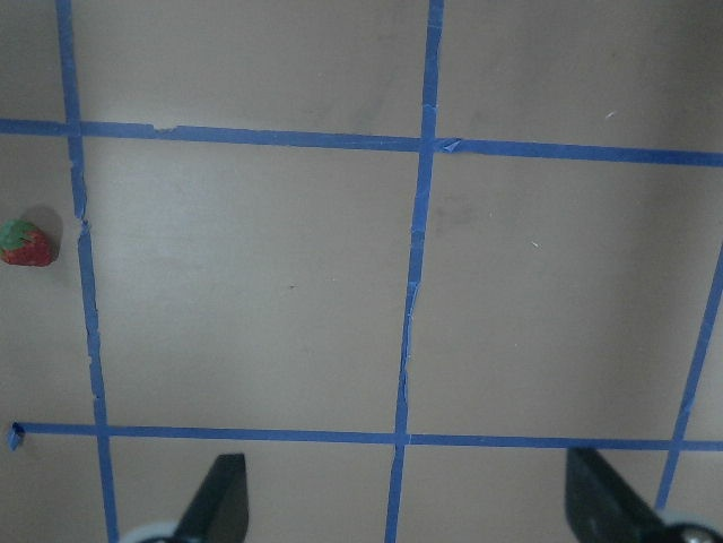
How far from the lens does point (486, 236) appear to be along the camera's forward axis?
1.270 feet

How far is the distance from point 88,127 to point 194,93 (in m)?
0.077

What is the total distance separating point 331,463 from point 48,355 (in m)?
0.239

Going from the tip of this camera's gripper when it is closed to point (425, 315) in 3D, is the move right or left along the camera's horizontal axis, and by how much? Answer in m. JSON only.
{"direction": "right", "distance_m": 0.035}

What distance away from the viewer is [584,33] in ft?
1.145

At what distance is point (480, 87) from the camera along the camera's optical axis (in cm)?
35.7

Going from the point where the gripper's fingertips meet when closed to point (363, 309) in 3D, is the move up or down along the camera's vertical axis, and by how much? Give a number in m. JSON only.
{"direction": "up", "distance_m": 0.030}

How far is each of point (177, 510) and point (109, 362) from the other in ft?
0.476

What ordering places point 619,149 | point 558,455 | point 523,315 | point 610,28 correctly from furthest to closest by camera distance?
point 558,455 → point 523,315 → point 619,149 → point 610,28

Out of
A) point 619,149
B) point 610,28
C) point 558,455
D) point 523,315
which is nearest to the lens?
point 610,28

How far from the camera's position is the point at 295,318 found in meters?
0.401

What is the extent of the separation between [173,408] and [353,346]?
0.503 feet

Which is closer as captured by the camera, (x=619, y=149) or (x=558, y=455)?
(x=619, y=149)

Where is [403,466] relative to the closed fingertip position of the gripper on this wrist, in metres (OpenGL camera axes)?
(0.022, -0.105, -0.281)

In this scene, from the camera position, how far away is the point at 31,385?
410mm

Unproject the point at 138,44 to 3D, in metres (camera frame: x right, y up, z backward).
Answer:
(-0.147, 0.150, -0.343)

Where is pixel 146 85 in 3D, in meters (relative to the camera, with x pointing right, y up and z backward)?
(-0.145, 0.125, -0.350)

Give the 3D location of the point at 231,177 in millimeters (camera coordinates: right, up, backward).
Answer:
(-93, 68, -369)

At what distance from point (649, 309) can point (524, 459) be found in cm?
15.9

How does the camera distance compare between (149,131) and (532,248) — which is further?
(532,248)

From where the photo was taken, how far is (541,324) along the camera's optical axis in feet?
1.339

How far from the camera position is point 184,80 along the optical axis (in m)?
0.350

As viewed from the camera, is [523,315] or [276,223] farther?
[523,315]

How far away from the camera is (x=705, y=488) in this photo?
45.7cm

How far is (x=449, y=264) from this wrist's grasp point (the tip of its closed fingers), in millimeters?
246

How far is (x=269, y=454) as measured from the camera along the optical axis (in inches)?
17.09

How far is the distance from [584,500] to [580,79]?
1.009ft
